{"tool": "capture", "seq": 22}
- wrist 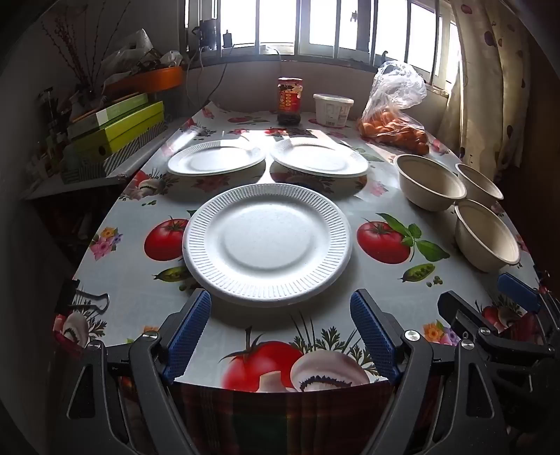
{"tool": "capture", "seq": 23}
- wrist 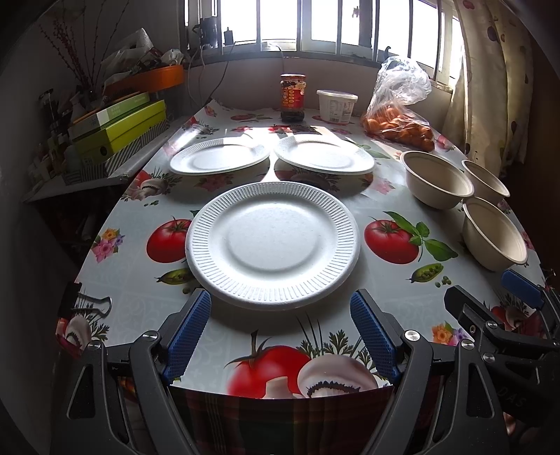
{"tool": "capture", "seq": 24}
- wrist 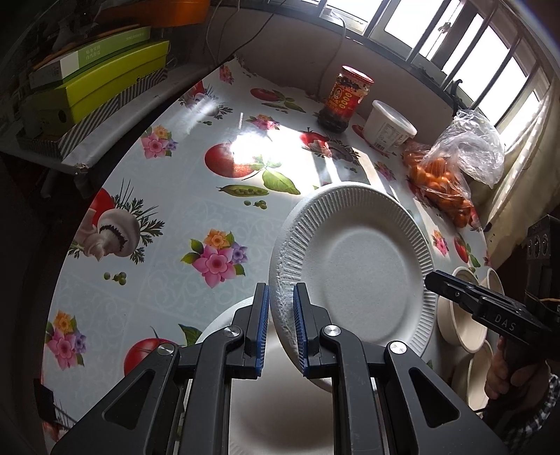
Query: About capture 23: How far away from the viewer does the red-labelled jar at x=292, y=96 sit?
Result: 47.5cm
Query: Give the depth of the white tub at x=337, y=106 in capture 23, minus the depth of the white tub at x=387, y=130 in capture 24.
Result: 12.5cm
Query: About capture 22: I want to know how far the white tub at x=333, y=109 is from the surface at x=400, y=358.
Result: 60.1cm
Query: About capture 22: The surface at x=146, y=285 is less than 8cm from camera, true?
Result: no
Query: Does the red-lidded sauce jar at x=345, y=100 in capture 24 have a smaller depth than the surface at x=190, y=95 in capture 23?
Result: yes
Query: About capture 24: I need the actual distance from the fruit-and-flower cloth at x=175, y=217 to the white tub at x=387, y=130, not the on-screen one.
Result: 42.3cm
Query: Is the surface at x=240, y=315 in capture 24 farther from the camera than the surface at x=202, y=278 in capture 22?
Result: no
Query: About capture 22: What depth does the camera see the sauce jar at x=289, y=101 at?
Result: 49.0cm
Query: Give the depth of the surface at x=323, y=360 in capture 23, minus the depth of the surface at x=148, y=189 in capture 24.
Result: -7.0cm
